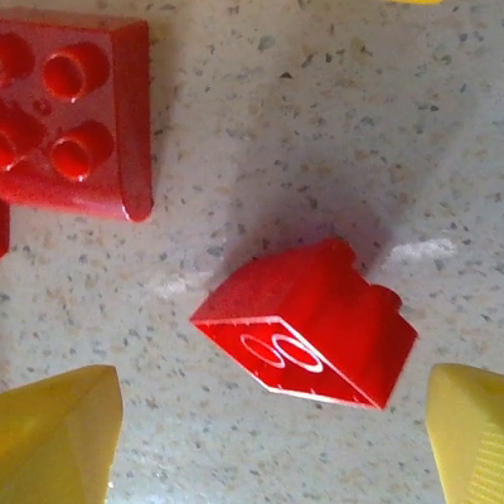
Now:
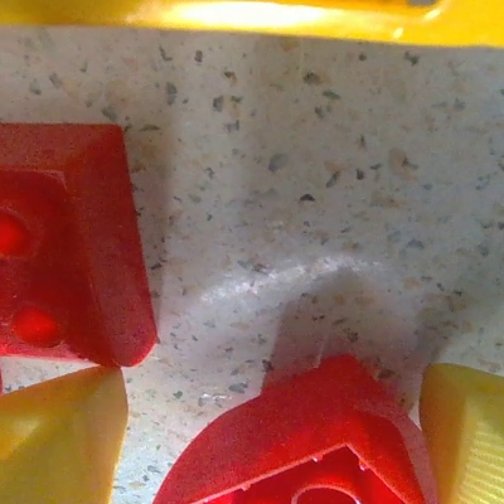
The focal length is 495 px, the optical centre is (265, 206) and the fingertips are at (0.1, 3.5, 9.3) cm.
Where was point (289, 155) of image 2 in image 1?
[275, 38]
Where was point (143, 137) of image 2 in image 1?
[161, 15]
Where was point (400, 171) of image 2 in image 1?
[358, 57]
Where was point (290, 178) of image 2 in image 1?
[274, 57]
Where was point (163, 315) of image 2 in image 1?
[160, 178]
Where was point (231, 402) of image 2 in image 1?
[208, 266]
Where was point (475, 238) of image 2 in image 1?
[412, 118]
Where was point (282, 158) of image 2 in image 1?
[270, 39]
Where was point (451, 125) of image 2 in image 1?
[399, 20]
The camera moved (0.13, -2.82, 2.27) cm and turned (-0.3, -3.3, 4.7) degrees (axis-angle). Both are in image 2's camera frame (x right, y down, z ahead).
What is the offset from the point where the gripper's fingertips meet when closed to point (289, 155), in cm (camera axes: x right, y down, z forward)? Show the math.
Match in image 1: (275, 38)
Lens distortion: small
With the camera's turn undone = (275, 38) rotated by (0.3, 3.3, -4.7) degrees = (290, 33)
Disparity in y = 33 - 155 = -122 px
Pixels from centre = 33 - 206 = -173 px
Depth = (focal length * move down - pixels from centre * move ahead) / disparity = (495 * (-2.82) - (-173) * 2.27) / (-122) = (-1395.9 - (-392.71)) / (-122) = -1003.19 / (-122) = 8.2 cm
Right of the camera = (x - centre x) * depth / focal length = (289 - 265) * 8.2 / 495 = 0.4 cm
Down from the camera = (y - centre y) * depth / focal length = (155 - 206) * 8.2 / 495 = -0.8 cm
Offset = (right, down, depth) - fingertips = (0.4, -0.8, 8.2) - (0.1, 3.5, 9.3) = (0.3, -4.3, -1.1) cm
Between the fingers? no
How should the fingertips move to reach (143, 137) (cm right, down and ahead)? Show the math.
Match in image 1: (161, 15)
Lens distortion: small
With the camera's turn undone = (161, 15) rotated by (0.3, 3.3, -4.7) degrees = (175, 22)
Disparity in y = 22 - 137 = -115 px
Pixels from centre = 22 - 206 = -184 px
Depth = (focal length * move down - pixels from centre * move ahead) / disparity = (495 * (-2.82) - (-184) * 2.27) / (-115) = (-1395.9 - (-417.68)) / (-115) = -978.22 / (-115) = 8.5 cm
Right of the camera = (x - centre x) * depth / focal length = (143 - 265) * 8.5 / 495 = -2.1 cm
Down from the camera = (y - centre y) * depth / focal length = (137 - 206) * 8.5 / 495 = -1.2 cm
Offset = (right, down, depth) - fingertips = (-2.1, -1.2, 8.5) - (0.1, 3.5, 9.3) = (-2.2, -4.7, -0.8) cm
Between the fingers? no
